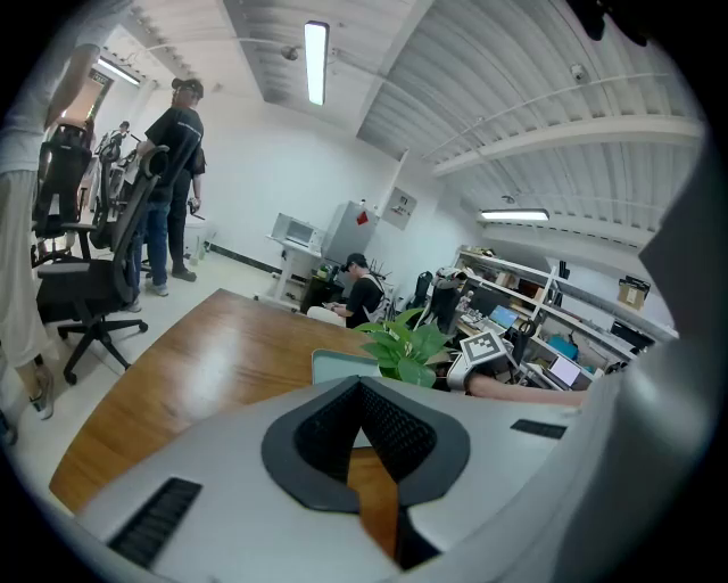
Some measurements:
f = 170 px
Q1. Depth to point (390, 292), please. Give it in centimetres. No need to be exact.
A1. 154 centimetres.

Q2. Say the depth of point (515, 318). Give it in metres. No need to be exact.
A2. 1.60 metres.

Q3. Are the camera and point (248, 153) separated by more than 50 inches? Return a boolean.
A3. True

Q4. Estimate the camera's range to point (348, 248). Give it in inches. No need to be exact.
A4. 93 inches.

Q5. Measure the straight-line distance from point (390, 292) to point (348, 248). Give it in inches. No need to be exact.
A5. 43 inches.

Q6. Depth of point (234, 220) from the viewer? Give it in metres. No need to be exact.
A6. 2.32 metres.

